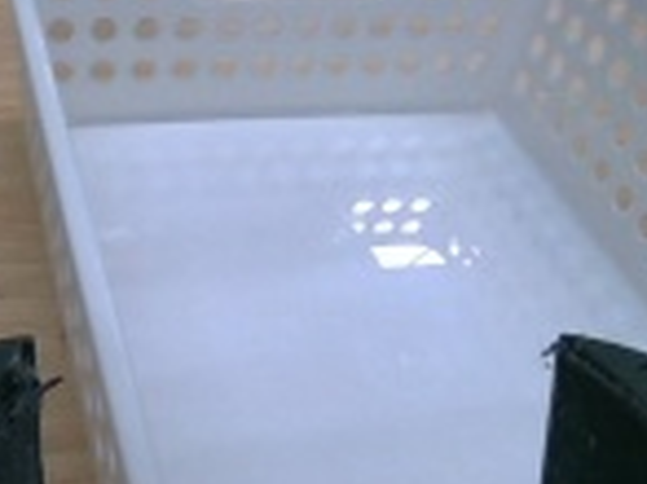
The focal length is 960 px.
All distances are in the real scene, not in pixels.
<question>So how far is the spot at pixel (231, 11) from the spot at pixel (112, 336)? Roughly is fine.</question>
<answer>about 210 millimetres</answer>
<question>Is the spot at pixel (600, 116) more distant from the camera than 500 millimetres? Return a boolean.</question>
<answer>false</answer>
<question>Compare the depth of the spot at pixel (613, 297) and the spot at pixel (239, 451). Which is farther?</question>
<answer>the spot at pixel (613, 297)</answer>
